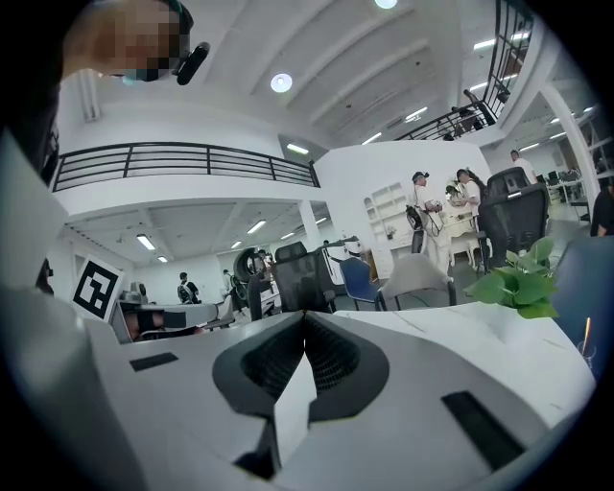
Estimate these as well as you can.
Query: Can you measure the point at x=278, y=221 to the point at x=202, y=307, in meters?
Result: roughly 5.281 meters
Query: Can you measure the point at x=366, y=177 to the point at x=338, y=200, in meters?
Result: roughly 0.953 meters
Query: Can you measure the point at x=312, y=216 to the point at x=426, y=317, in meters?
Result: roughly 3.413 meters
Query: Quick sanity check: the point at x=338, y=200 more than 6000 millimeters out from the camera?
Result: no
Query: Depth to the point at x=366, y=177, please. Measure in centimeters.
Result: roughly 311.3 centimeters
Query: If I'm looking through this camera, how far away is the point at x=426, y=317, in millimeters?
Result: roughly 329 millimeters
